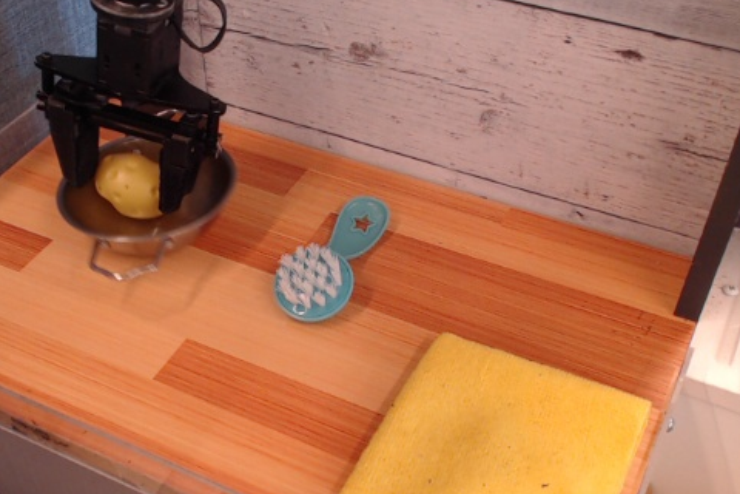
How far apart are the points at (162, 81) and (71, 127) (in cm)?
5.4
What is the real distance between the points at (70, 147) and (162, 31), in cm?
8.2
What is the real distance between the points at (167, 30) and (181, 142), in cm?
5.6
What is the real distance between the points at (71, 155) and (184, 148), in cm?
6.7
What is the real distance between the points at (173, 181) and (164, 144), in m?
0.022
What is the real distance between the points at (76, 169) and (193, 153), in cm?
7.0
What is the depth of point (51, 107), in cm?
48.6
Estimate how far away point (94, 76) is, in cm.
48.1
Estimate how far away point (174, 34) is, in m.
0.486
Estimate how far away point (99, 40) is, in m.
0.460
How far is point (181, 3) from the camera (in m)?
0.482
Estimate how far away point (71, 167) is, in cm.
50.8
